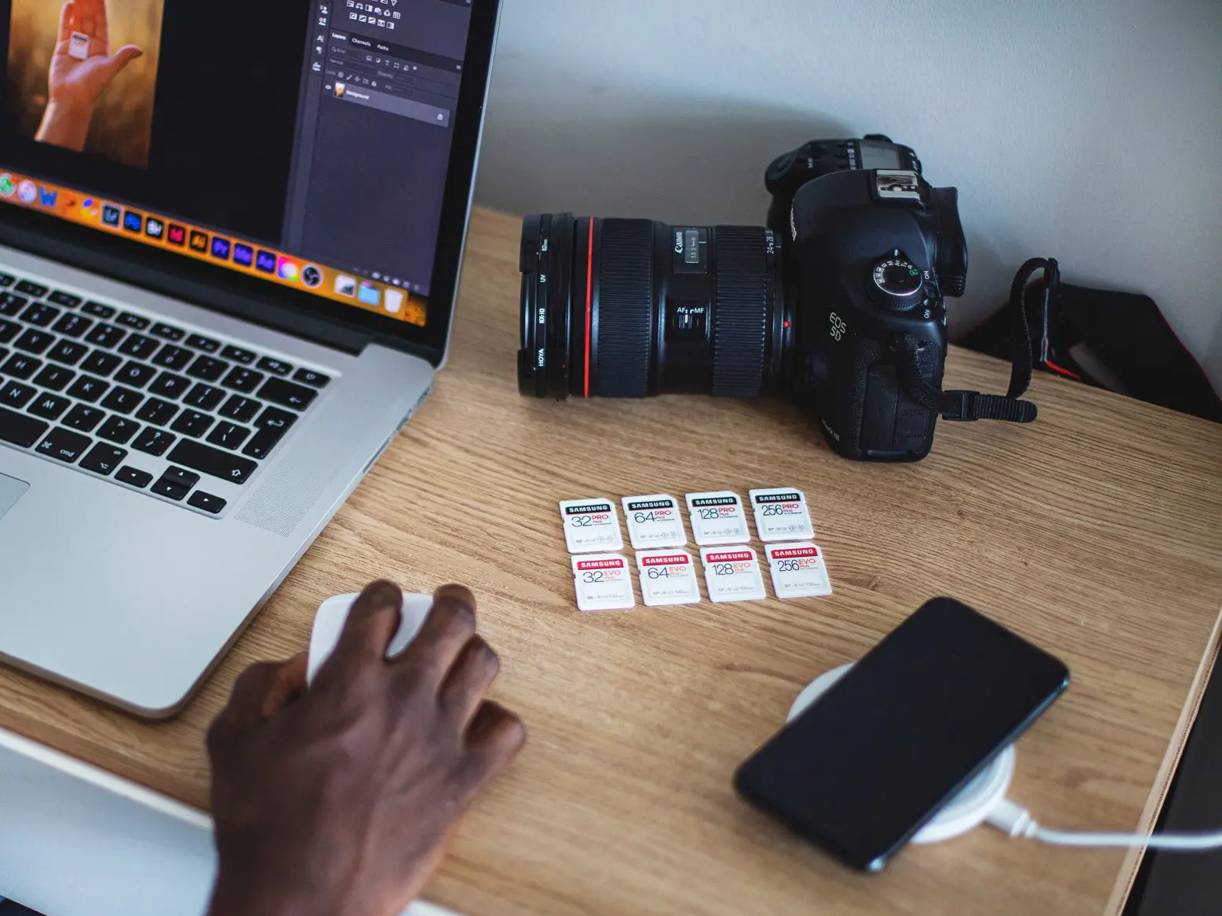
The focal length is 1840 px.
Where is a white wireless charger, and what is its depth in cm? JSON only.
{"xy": [958, 804], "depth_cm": 73.6}
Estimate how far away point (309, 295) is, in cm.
90.7
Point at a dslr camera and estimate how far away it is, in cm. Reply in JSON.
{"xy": [768, 302], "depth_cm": 86.0}
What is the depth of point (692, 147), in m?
1.010
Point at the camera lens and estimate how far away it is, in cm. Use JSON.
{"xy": [647, 309], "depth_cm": 85.9}
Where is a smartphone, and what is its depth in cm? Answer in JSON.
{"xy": [901, 734], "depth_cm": 74.9}
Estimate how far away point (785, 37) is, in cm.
94.1
